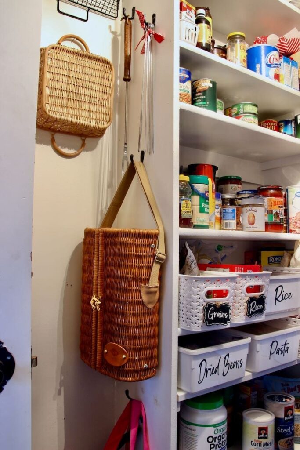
How far into the scene is the wicker creel bag at pixel (123, 291), counting from the camera (feet)? Just the number.

4.4

For this image, determine the depth of the white storage bin at pixel (210, 360). In feet, please. Just the number.

4.6

Between the surface at (203, 43) and the wicker creel bag at pixel (123, 291), how far is it (feet)? Just the number.

2.7

Please give distance of the spice container at pixel (200, 201) from the white storage bin at pixel (210, 360). In feet, please. Just the number.

1.5

Estimate how far the pasta sauce jar at pixel (273, 208) lies from the white plastic basket at pixel (201, 297) in the physical scene. In feet, please. Just the number.

1.6

Depth difference? the pasta sauce jar at pixel (273, 208) vs. the white plastic basket at pixel (201, 297). In feet, please. Just the number.

1.1

Depth of the spice container at pixel (200, 201) from the viewer (feet)? Just the number.

4.9

